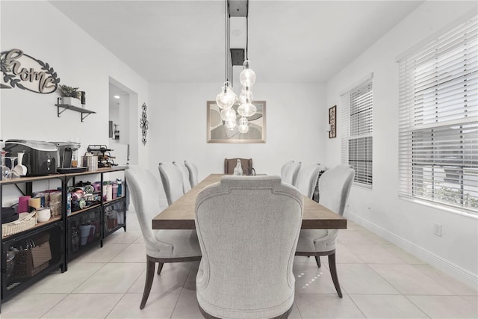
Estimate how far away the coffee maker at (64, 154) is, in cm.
216.8
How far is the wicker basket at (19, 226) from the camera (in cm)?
164.5
